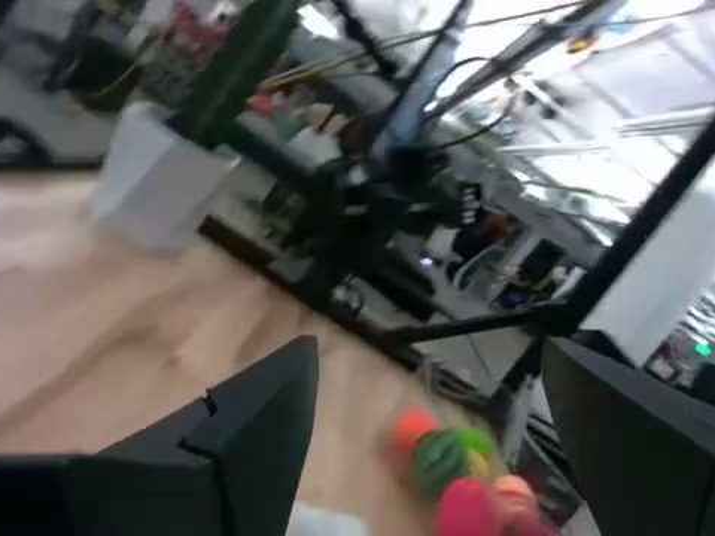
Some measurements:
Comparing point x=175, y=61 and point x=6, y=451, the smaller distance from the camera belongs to point x=6, y=451.
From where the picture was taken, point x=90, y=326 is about 1.1 ft away.
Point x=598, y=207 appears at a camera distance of 12.6 ft.
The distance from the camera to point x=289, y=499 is 0.3 ft.
